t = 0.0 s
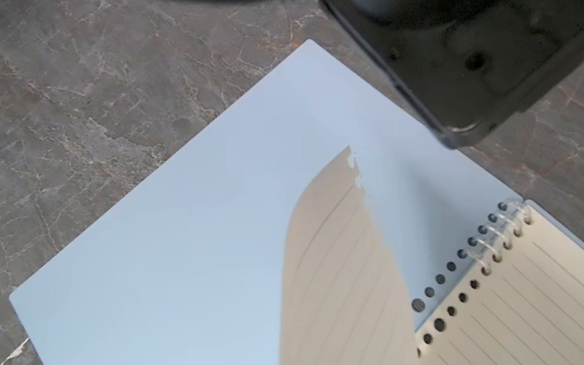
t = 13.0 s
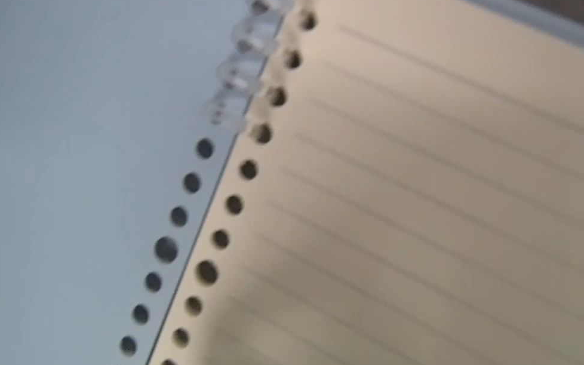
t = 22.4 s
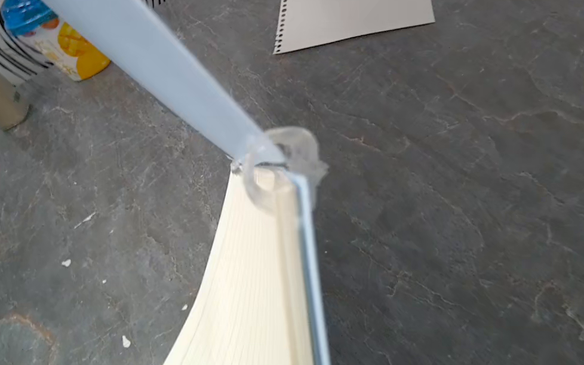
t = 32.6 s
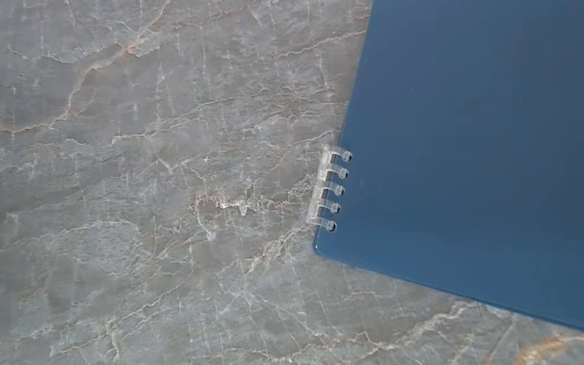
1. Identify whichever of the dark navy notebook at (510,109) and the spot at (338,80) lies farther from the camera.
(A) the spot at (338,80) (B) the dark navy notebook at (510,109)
(A) the spot at (338,80)
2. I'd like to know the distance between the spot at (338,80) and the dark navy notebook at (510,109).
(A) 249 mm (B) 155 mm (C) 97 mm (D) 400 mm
(C) 97 mm
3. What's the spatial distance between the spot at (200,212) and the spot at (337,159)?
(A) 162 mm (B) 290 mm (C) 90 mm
(C) 90 mm
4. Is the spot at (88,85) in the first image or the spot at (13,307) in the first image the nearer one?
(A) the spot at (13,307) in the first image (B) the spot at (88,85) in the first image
(A) the spot at (13,307) in the first image
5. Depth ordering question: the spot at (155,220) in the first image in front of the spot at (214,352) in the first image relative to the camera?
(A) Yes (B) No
(B) No
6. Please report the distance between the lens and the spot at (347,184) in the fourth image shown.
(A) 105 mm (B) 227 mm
(B) 227 mm
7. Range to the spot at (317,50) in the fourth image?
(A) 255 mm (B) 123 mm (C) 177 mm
(A) 255 mm
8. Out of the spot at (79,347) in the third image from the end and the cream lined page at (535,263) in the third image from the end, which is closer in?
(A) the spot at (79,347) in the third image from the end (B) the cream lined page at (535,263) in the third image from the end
(B) the cream lined page at (535,263) in the third image from the end
